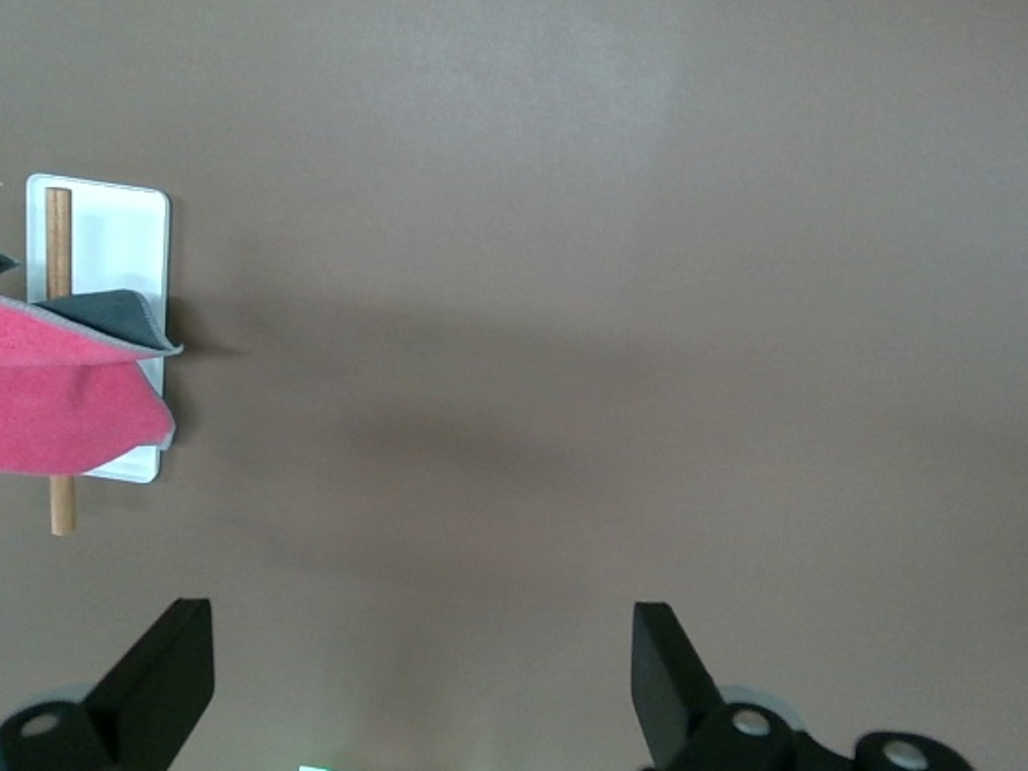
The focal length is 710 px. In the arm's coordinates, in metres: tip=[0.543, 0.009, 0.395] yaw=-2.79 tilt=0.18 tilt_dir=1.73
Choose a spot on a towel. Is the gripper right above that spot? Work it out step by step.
Towel: pixel (35, 388)
Spot straight below the gripper: (475, 292)
Gap right in the image: about -0.281 m
Gap up in the image: about -0.037 m
Image right, in the arm's axes = (cos(yaw), sin(yaw)) = (cos(-2.79), sin(-2.79)) = (-0.939, -0.344)
Image up, in the arm's axes = (-sin(yaw), cos(yaw)) = (0.344, -0.939)
Move = gap right * image right + gap up * image up = -0.281 * (-0.939, -0.344) + (-0.037) * (0.344, -0.939) = (0.251, 0.131) m
New position = tip + move = (0.543, 0.009) + (0.251, 0.131) = (0.794, 0.140) m
Distance to move = sqrt(0.251^2 + 0.131^2) = 0.283 m
Lined up (within 0.02 m)? 0.283 >= 0.02, so no
